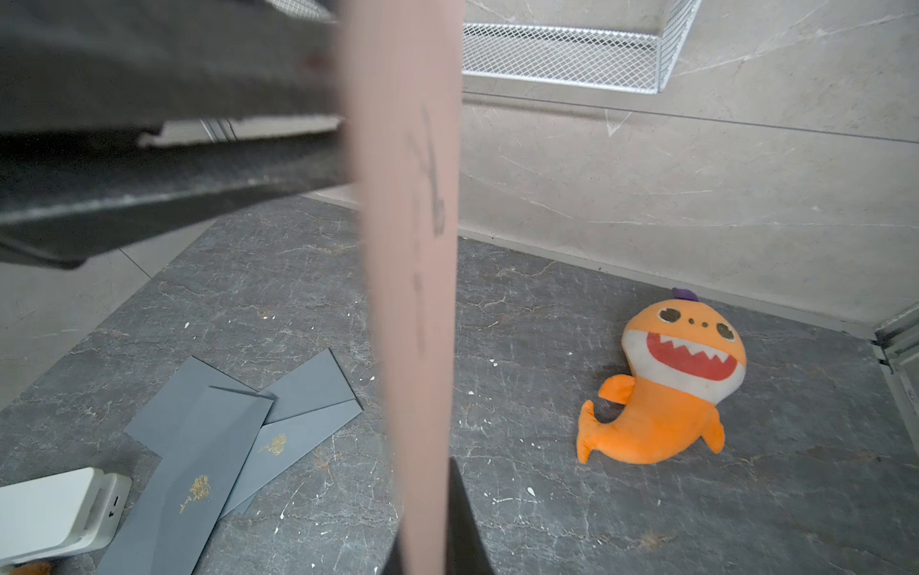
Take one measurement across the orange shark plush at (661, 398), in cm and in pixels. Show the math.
Real span ≈ 20.5 cm
Edge pixels: (642, 463), (692, 293)
Span in the image = √((692 − 642)² + (463 − 293)²) = 177 px
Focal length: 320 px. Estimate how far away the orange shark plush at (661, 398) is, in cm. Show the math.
Depth = focal length × real span ÷ span in the image = 320 × 20.5 ÷ 177 = 37.1 cm
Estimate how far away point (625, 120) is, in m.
0.405
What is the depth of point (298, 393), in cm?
43.9
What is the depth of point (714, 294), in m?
0.518
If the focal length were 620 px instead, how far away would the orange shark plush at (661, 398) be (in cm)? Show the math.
Depth = focal length × real span ÷ span in the image = 620 × 20.5 ÷ 177 = 71.8 cm
